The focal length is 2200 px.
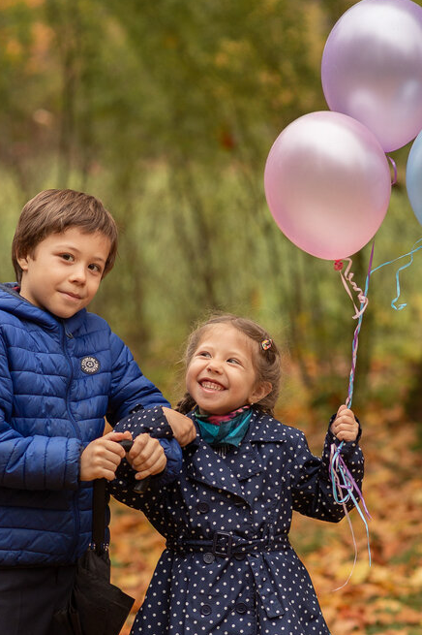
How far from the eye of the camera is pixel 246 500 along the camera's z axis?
5.68m

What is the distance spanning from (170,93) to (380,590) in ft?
28.1

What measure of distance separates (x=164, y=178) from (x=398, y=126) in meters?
16.6

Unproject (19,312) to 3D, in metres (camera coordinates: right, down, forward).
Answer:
(-0.48, -0.01, 5.52)

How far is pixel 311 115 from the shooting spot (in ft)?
19.6

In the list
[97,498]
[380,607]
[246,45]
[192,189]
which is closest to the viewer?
[97,498]

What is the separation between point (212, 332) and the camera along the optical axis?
596cm

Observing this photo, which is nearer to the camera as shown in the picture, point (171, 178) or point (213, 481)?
point (213, 481)

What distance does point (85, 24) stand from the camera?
19.7m

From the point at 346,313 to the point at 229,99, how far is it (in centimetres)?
222

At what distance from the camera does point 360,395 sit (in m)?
17.6

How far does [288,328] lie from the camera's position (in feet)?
59.0

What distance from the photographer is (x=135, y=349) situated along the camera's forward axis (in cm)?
2163

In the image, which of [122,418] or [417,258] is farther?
[417,258]

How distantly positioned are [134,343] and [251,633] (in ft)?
53.2

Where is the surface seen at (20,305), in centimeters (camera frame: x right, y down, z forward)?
(-48, -3, 553)

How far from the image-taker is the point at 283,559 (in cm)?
570

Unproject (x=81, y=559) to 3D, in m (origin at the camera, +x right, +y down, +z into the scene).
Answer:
(-0.32, 0.60, 5.44)

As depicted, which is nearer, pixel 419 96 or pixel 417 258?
pixel 419 96

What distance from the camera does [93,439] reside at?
5.58m

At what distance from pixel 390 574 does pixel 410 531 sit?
1150 mm

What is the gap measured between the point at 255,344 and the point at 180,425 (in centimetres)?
46

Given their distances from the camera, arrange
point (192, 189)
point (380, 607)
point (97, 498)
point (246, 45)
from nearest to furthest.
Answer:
point (97, 498), point (380, 607), point (246, 45), point (192, 189)
